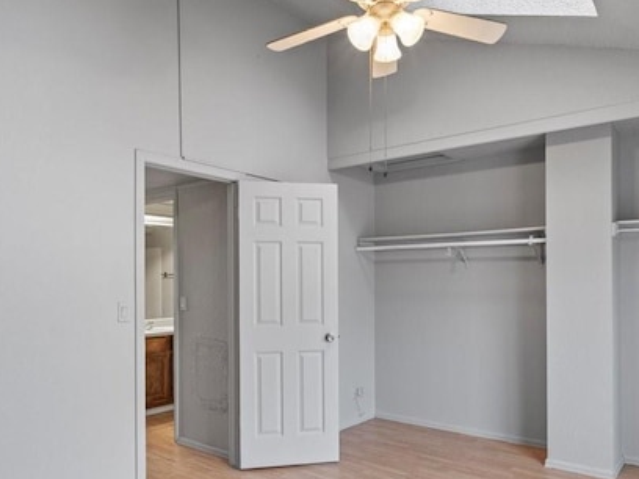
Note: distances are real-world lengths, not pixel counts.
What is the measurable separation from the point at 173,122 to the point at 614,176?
3.06 metres

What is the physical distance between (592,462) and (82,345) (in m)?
3.40

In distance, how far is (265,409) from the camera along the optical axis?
385cm

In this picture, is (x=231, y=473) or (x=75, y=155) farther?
(x=231, y=473)

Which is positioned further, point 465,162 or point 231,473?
point 465,162

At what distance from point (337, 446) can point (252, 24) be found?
3.30m

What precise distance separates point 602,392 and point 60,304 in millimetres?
3464

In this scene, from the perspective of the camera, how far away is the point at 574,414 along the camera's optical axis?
354 cm

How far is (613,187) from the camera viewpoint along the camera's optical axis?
11.6ft

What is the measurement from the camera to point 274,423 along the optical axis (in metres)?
3.85

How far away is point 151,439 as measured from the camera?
4.64 meters

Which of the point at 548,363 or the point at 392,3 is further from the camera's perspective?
the point at 548,363

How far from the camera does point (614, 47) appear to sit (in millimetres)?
3318

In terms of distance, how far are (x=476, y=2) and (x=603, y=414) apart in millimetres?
2788

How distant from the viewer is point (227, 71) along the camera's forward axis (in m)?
4.00

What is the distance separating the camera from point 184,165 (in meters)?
3.65

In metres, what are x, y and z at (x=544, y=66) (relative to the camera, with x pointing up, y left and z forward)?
(1.19, -1.56, 3.63)

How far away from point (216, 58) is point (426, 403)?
3394 millimetres

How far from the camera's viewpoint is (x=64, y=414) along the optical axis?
116 inches

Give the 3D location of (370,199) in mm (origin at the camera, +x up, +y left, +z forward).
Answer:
(389, -514, 5248)

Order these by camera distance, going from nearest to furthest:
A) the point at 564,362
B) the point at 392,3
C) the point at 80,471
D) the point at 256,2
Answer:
the point at 392,3 → the point at 80,471 → the point at 564,362 → the point at 256,2

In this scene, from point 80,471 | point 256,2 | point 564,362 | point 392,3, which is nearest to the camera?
point 392,3

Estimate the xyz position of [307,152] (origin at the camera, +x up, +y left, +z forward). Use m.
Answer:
(0.74, 0.09, 4.64)
